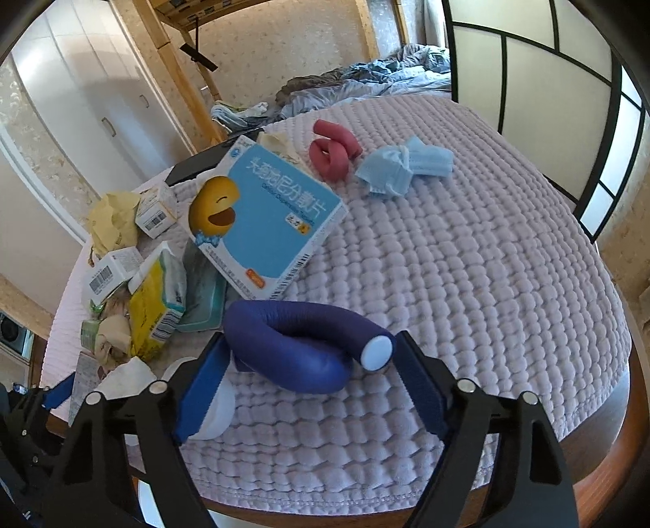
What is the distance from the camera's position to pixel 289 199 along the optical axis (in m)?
0.130

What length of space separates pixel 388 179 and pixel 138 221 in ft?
0.794

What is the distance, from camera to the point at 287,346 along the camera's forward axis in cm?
9.0

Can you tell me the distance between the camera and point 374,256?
0.477ft

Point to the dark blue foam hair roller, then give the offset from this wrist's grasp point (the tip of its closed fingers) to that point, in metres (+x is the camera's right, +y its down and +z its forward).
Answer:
(301, 345), offset (-0.005, -0.010, -0.037)

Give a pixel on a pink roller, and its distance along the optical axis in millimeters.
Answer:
(333, 150), 184 millimeters

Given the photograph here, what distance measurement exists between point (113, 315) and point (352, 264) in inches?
7.93

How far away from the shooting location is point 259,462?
100mm

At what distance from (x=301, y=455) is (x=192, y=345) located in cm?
9.9

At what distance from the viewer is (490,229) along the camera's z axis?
0.421 feet

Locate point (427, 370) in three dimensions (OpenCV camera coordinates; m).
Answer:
(0.041, 0.034, 0.078)

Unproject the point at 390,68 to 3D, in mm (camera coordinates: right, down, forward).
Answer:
(596, -1566, 1361)

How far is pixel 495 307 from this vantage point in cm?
10.5

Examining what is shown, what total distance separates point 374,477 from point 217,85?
2.636 meters

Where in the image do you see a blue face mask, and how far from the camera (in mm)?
(402, 165), 149 mm

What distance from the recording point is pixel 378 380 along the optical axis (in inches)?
4.28

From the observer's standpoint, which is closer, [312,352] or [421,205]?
[312,352]

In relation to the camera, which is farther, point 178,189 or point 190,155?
point 190,155

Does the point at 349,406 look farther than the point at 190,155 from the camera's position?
No

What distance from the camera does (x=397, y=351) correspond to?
3.91 inches
